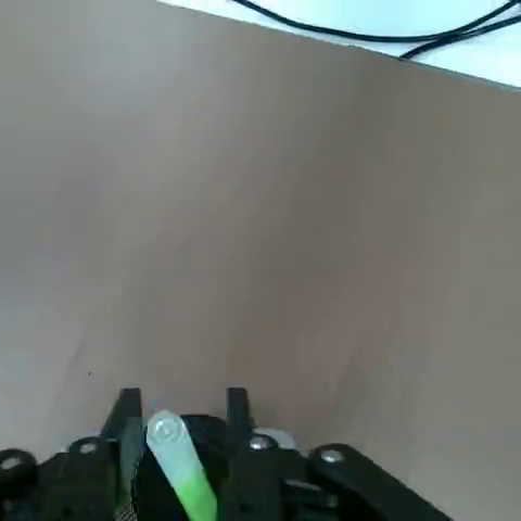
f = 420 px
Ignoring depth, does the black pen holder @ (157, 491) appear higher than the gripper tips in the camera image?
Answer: No.
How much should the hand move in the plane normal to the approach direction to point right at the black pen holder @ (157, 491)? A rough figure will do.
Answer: Go 22 millimeters left and 89 millimeters down.
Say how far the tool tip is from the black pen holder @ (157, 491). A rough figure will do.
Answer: Close to 120 millimeters.
